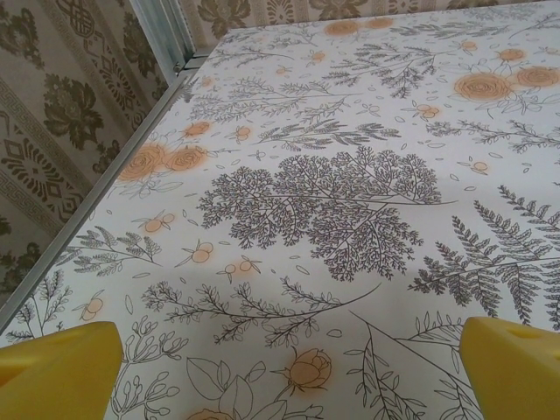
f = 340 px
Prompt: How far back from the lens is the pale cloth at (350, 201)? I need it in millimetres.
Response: 214

